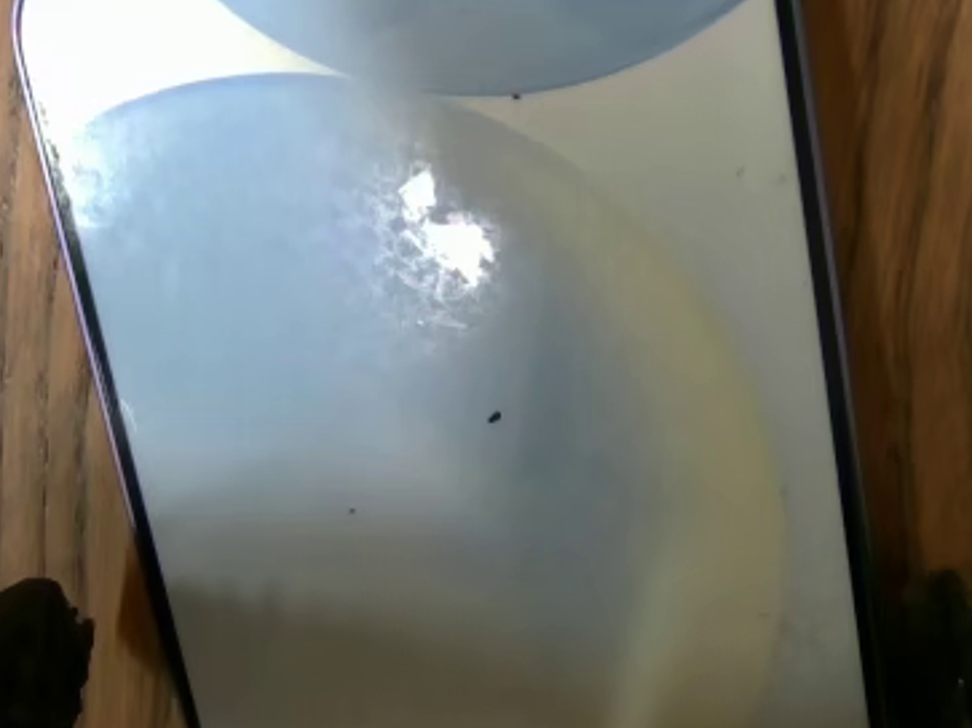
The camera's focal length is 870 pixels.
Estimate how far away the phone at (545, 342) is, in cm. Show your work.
Real size ≈ 7.8 cm
Opposite edges: (103, 401), (833, 305)
Size in pixels = √((833 − 103)² + (401 − 305)²) = 736 px
Depth = focal length × real size ÷ size in pixels = 870 × 7.8 ÷ 736 = 9.2 cm
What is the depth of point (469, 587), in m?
0.094
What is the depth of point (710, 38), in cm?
8.4
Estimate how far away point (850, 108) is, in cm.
9.3
